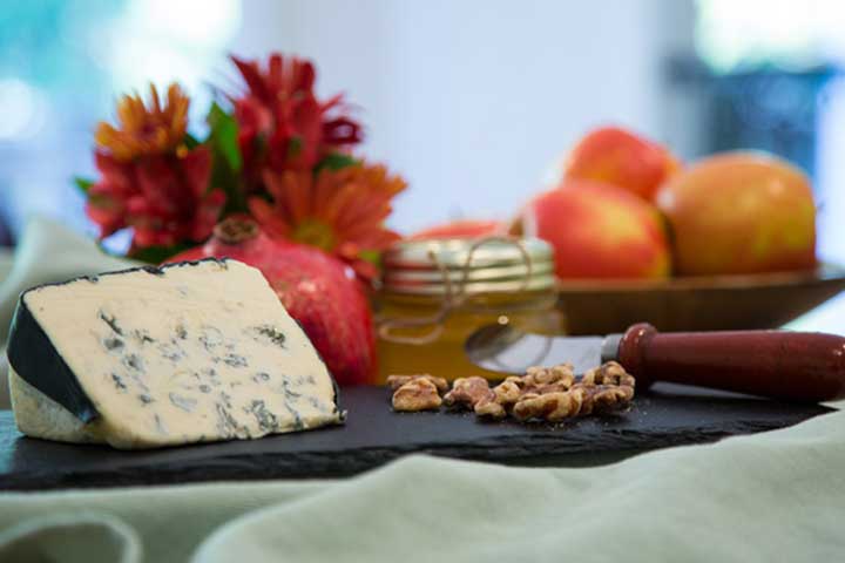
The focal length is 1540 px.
The estimated depth of the pomegranate near (306, 294) from the camera is 23.0 inches.
Looking through the camera, the gold metal jar lid near (468, 266) is about 24.8 inches away.
When the red apple near (741, 216) and the pile of walnuts near (521, 394) are compared by distance to the camera, the closer is the pile of walnuts.
A straight line from the honey jar near (459, 300) to the pomegranate near (306, 294) would be 2.9 inches long.
Measured from the camera, the honey jar near (459, 300) sits behind the blue cheese wedge near (163, 360) by 5.4 inches.
